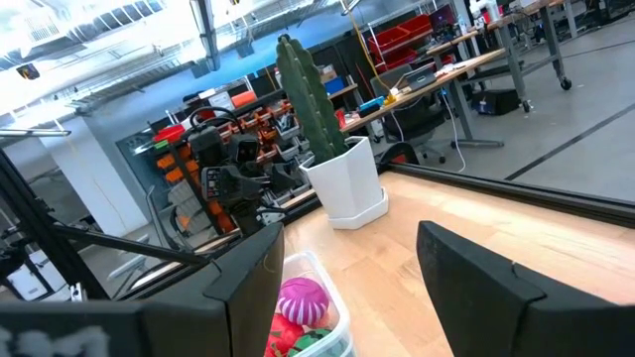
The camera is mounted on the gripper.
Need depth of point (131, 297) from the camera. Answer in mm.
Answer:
Roughly 731 mm.
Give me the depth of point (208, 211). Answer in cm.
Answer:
Roughly 274.2 cm.
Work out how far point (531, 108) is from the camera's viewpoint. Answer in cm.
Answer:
Roughly 334.4 cm.
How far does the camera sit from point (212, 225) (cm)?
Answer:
Roughly 278.9 cm.
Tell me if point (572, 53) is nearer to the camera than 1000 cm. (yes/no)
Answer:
Yes.
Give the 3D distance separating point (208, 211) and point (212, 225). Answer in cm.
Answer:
Roughly 13.5 cm.
